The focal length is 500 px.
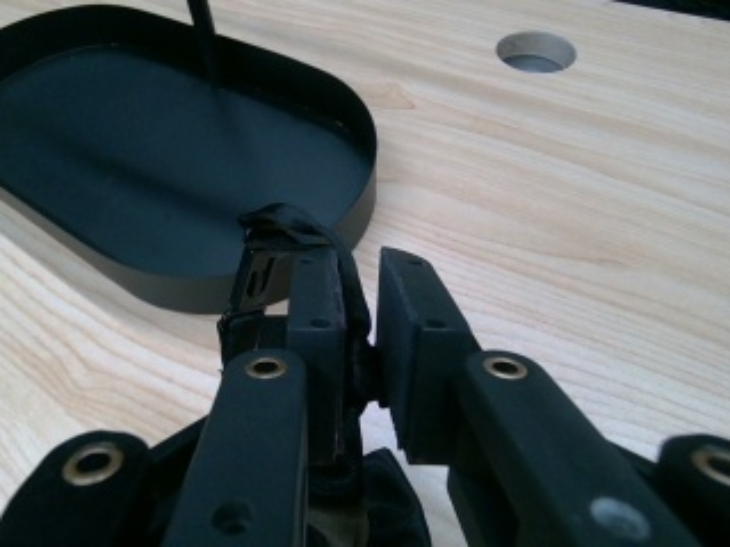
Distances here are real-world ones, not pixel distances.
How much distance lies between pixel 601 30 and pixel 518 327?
0.812ft

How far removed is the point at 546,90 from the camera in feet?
1.018

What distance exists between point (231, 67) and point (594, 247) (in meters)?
0.233

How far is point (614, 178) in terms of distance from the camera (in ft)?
0.869

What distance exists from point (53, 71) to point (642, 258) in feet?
1.257

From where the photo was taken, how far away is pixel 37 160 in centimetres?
27.6

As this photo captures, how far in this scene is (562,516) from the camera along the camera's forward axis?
1.93 inches

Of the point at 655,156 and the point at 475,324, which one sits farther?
the point at 655,156

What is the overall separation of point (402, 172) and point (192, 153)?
0.120 m

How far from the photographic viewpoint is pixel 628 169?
0.269 metres

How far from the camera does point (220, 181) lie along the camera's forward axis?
0.865ft

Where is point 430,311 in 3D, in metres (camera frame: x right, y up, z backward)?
(0.010, -0.006, -0.083)

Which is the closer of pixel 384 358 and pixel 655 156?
pixel 384 358

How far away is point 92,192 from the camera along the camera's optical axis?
0.851 ft

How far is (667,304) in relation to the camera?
0.222 metres

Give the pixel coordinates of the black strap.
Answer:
(284,245)

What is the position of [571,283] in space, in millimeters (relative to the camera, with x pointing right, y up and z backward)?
(90, -4, -227)

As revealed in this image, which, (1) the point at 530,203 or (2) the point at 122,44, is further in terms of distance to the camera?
(2) the point at 122,44
